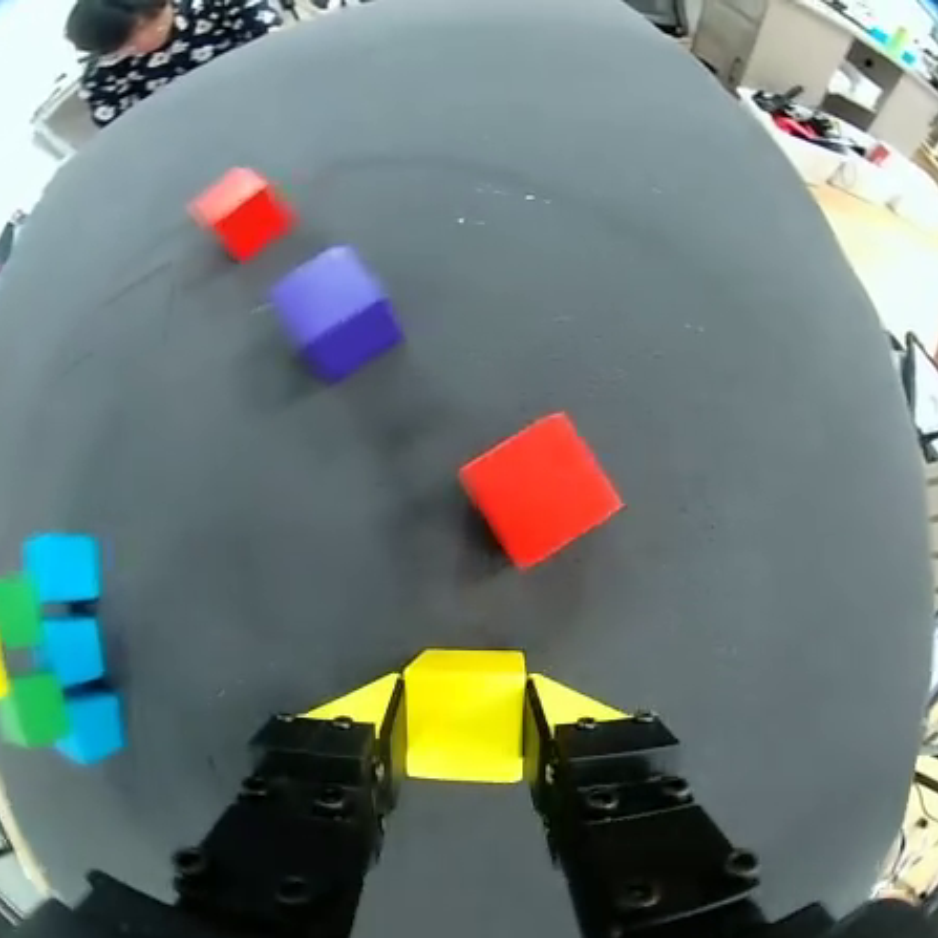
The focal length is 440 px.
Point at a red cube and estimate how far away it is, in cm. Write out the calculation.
Position in the image: (542, 492)
Edge pixels: (490, 521), (592, 455)
Size in the image = √((592 − 490)² + (521 − 455)²) = 121 px
Real size ≈ 3.1 cm
Distance from the camera = focal length × real size ÷ size in the image = 440 × 3.1 ÷ 121 = 11.3 cm
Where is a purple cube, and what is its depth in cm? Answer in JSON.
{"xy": [332, 305], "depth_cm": 11.9}
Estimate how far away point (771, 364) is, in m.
0.13
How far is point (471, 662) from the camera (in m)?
0.11
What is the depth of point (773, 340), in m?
0.13
